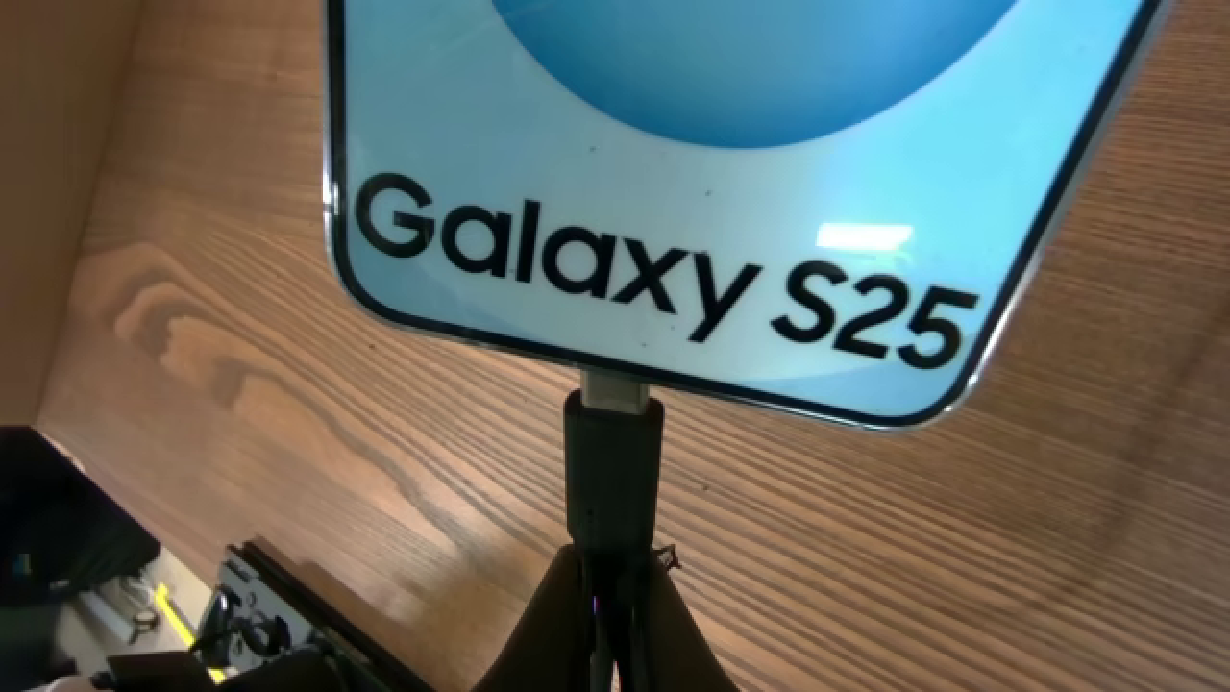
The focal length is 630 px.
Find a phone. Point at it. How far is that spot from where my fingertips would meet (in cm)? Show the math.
Where the fingertips would meet: pixel (607, 573), depth ≈ 9.5 cm
Phone: pixel (715, 198), depth ≈ 5.8 cm
Ahead = object depth − fingertip depth = 5.8 − 9.5 = -3.7 cm
Right of the fingertips ≈ 1.0 cm
Down from the fingertips ≈ -4.8 cm
Straight-line distance = √(ahead² + right² + down²) = √((-3.7)² + 1.0² + (-4.8)²) = 6.1 cm
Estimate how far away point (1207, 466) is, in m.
0.23
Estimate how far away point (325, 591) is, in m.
0.44
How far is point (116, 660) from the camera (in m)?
0.32
